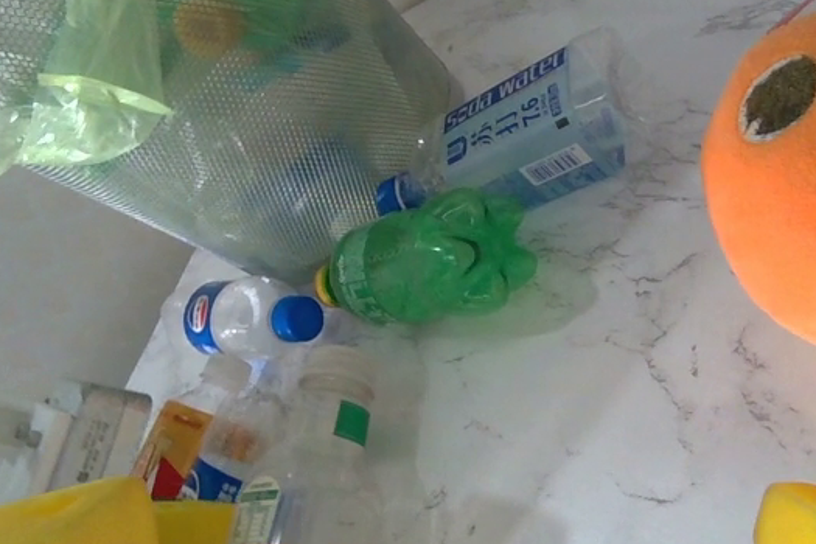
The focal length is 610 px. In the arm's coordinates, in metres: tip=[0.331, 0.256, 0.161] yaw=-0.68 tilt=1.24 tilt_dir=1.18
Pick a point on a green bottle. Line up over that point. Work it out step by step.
Green bottle: pixel (437, 260)
Going straight down, the gripper lands: below the image
Error right in the image ≈ -0.080 m
Error up in the image ≈ 0.155 m
Image right, in the arm's axes = (cos(yaw), sin(yaw)) = (cos(-0.68), sin(-0.68)) = (0.778, -0.629)
Image up, in the arm's axes = (-sin(yaw), cos(yaw)) = (0.629, 0.778)
Move = error right * image right + error up * image up = -0.080 * (0.778, -0.629) + 0.155 * (0.629, 0.778) = (0.035, 0.171) m
New position = tip + move = (0.331, 0.256) + (0.035, 0.171) = (0.366, 0.427) m
Distance to move = sqrt(0.035^2 + 0.171^2) = 0.175 m
Already lined up (within 0.02 m)? 0.175 >= 0.02, so no
